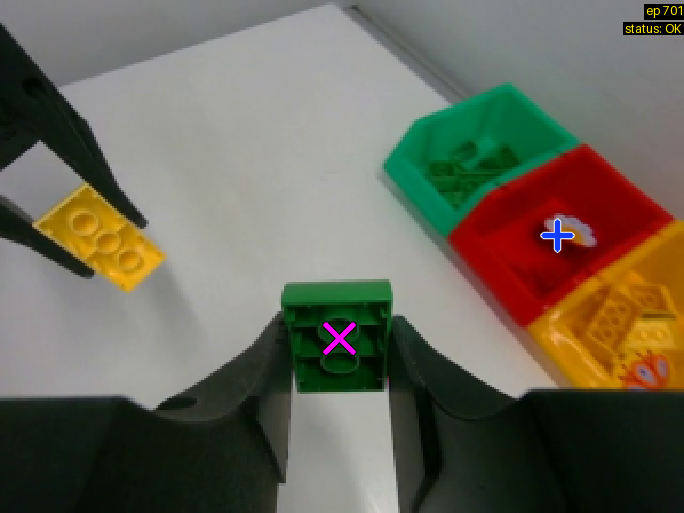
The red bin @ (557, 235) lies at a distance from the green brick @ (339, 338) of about thirty-nine centimetres.
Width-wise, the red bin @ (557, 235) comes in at twelve centimetres.
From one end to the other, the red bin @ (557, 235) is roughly eighteen centimetres.
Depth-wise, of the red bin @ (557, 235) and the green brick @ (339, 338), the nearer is the green brick.
